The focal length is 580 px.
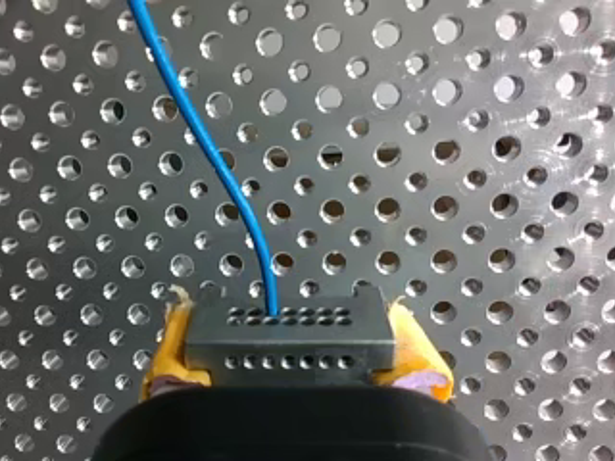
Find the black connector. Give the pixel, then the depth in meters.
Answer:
(293, 333), 0.122 meters

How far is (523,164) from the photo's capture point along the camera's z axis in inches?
8.15

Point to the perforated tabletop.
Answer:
(542, 193)

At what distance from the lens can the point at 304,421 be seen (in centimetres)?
8.4

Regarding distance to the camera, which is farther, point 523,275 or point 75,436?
point 75,436

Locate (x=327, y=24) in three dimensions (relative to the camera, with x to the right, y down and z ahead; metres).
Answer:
(0.007, -0.070, 0.200)

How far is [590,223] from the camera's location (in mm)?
213

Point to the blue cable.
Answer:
(214, 156)

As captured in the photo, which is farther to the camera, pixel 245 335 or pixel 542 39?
pixel 542 39

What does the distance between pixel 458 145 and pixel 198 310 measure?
0.393ft

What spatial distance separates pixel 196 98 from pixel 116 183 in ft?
0.149

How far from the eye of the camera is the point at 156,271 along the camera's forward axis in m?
0.227

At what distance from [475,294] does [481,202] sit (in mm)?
35

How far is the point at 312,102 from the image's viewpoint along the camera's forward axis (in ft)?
0.680

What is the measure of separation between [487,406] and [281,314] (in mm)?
137

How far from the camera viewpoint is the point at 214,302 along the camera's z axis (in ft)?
0.434

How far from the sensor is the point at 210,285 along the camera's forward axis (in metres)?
0.226

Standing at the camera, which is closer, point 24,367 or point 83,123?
point 83,123

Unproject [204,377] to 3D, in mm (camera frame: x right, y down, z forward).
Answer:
(-22, 32, 123)

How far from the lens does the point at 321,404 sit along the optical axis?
0.087 meters
